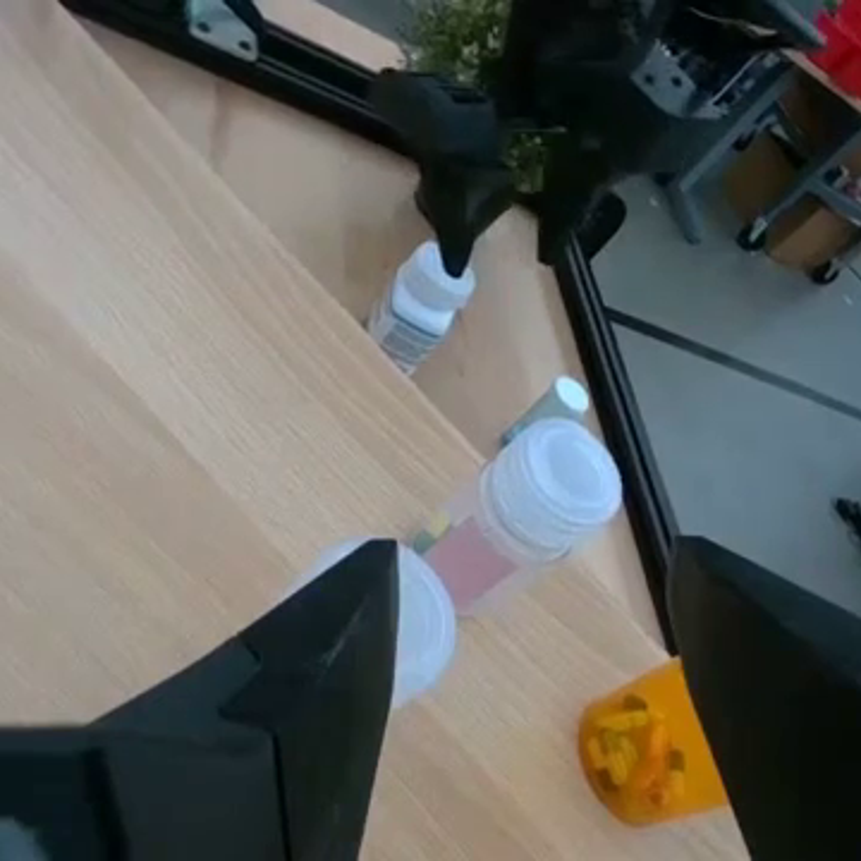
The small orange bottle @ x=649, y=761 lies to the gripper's right.
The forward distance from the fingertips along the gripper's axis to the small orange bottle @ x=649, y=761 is 7.1 centimeters.
